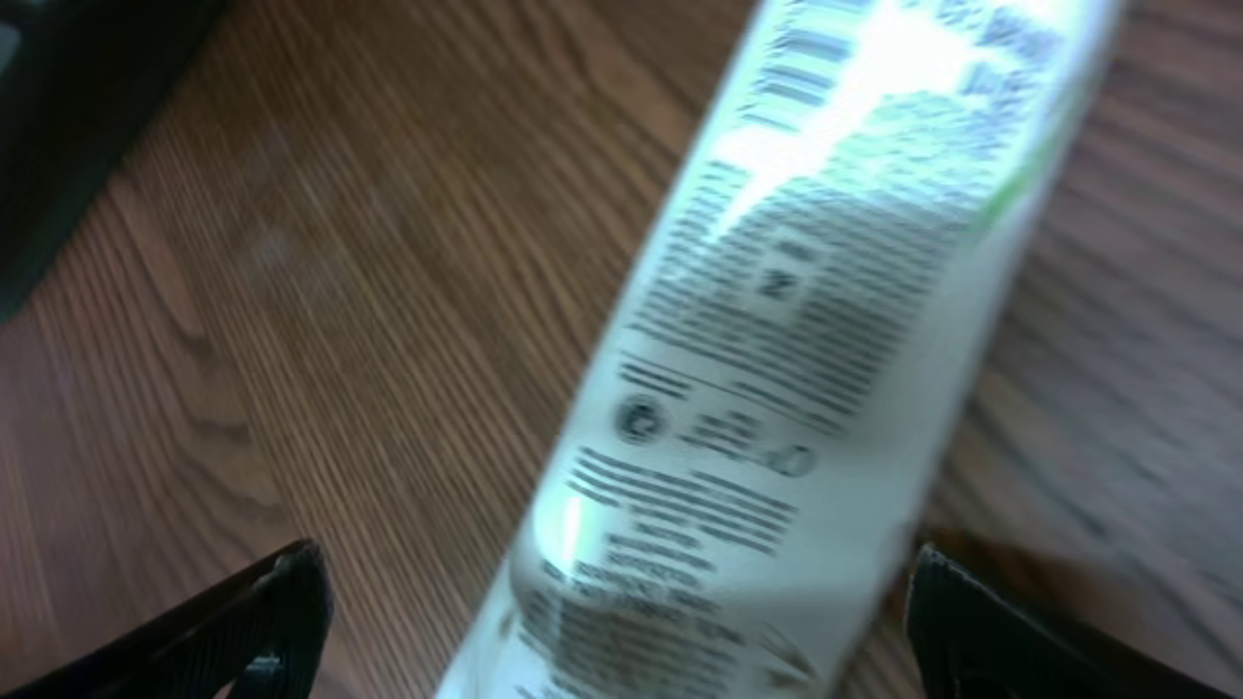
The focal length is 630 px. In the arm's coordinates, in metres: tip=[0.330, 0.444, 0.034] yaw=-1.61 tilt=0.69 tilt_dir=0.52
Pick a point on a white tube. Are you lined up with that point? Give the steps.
White tube: at (709, 550)
Going straight down, the gripper lands at: (632, 568)
Offset right in the picture ≈ 0.012 m
Offset up in the picture ≈ 0.003 m
Picture right, in the arm's axes = (cos(yaw), sin(yaw)) = (cos(-1.61), sin(-1.61)) = (-0.039, -0.999)
Picture up, in the arm's axes = (-sin(yaw), cos(yaw)) = (0.999, -0.039)
Move = offset right × picture right + offset up × picture up = 0.012 × (-0.039, -0.999) + 0.003 × (0.999, -0.039) = (0.003, -0.012) m
New position = tip + move = (0.330, 0.444) + (0.003, -0.012) = (0.333, 0.432) m
Distance to move = √(0.003² + (-0.012)²) = 0.012 m
Lined up (within 0.02 m)? 0.012 < 0.02, so yes
